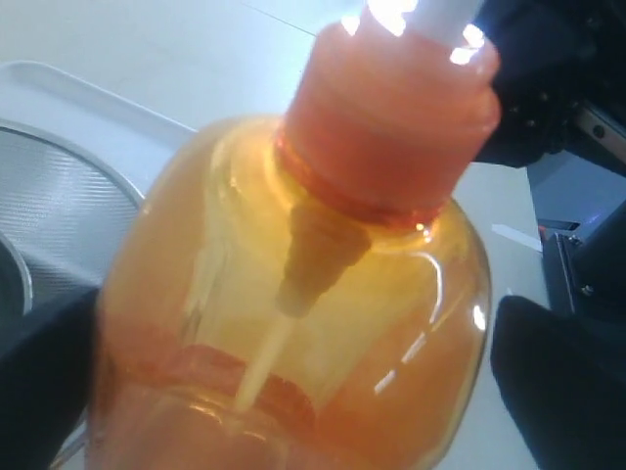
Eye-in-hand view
Which one is more in the foreground, the spot at pixel (479,224) or the spot at pixel (74,176)? the spot at pixel (74,176)
Are the camera and the spot at pixel (39,27) separated by more than 10 in? Yes or no? yes
How far do you reckon the spot at pixel (491,436) is from the spot at pixel (74,176)? 12.0 in
between the spot at pixel (197,63) and the spot at pixel (491,436) which is further from camera the spot at pixel (197,63)
Based on this photo, what's the distance between the spot at pixel (39,27) and the spot at pixel (479,224)? 19.7 in
Distance of the spot at pixel (67,74) from the lens? 18.1 in
Tell me if the spot at pixel (90,44) is beyond 40 in from the camera. Yes or no? no
I want to know how far the spot at pixel (197,63) is from the spot at pixel (90,44). 4.4 in
